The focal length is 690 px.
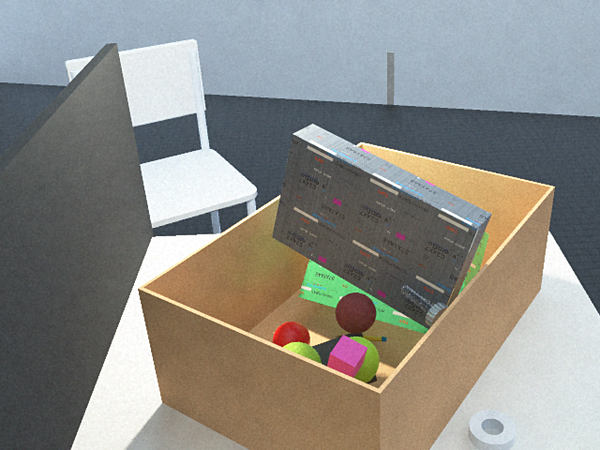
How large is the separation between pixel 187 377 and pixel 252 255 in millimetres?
254

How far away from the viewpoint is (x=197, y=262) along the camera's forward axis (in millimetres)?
1078

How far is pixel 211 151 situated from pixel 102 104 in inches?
48.09

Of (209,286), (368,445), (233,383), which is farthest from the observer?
(209,286)

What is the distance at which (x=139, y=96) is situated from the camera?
229.2 cm

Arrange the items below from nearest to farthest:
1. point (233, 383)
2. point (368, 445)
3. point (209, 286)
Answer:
1. point (368, 445)
2. point (233, 383)
3. point (209, 286)

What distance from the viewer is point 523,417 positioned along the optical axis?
3.356ft

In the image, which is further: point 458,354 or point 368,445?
point 458,354

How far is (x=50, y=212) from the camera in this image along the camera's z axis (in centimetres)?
99.8

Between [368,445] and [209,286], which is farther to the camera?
[209,286]

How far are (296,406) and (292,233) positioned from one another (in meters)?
0.325

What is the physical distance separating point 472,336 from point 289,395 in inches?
11.82

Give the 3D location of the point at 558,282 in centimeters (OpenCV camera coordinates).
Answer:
(50.0, 11.2, 131.4)

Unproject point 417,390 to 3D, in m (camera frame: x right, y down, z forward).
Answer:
(0.151, 0.212, 0.879)

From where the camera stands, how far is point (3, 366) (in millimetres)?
838

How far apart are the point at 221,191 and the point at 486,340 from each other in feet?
4.166

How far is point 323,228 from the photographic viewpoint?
1.085 m

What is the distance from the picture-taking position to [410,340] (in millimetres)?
1189

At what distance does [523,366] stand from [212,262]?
0.535m

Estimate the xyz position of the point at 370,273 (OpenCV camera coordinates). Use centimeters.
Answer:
(11.0, 7.5, 106.6)

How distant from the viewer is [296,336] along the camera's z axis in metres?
1.132

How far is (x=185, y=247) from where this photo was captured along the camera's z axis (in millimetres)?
1512
